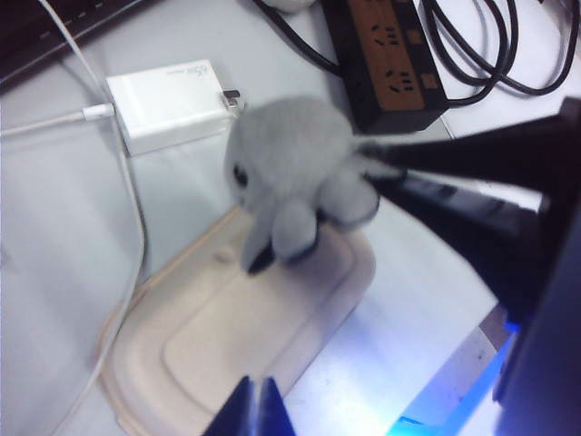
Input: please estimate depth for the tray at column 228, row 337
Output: 217 millimeters
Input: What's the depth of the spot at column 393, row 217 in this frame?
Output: 332 millimeters
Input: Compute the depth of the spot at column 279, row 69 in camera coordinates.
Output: 333 millimeters
